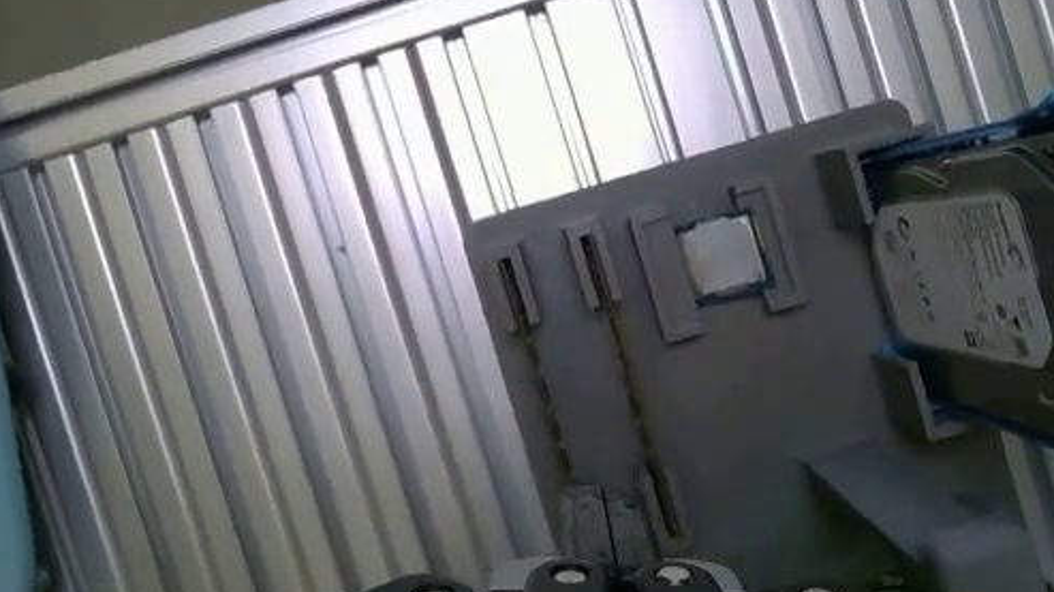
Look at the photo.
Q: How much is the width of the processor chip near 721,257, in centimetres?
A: Probably around 3.2 cm.
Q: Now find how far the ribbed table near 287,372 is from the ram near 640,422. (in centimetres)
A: Best guess: 16.1 cm.
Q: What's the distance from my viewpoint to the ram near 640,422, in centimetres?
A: Depth: 37.5 cm.
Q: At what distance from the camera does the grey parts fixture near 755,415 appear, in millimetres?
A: Maybe 377 mm.
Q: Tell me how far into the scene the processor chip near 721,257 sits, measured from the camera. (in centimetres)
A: Its depth is about 36.8 cm.
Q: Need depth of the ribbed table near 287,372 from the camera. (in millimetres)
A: 385 mm.
